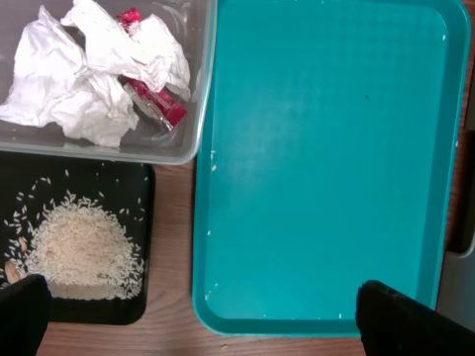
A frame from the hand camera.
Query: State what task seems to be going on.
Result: The gripper seems to be sorting or clearing items between the trays and the container.
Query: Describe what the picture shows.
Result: Seen from above, an empty teal tray lies on a wooden surface beside a clear container of crumpled white tissues and red wrappers and a black tray holding a pile of rice-like white grains, with dark gripper tips at the bottom corners.
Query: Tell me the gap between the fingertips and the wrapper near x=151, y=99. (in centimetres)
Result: 26.4 centimetres
